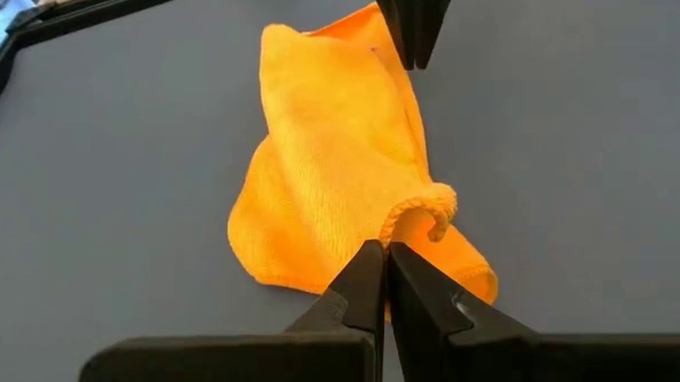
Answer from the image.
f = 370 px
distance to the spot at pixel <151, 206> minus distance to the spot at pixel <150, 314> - 5.8 centimeters
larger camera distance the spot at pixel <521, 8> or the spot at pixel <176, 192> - the spot at pixel <521, 8>
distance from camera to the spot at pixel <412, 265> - 8.7 centimeters
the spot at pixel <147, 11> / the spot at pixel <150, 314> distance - 47.3 centimeters
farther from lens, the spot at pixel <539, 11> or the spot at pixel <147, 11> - the spot at pixel <147, 11>
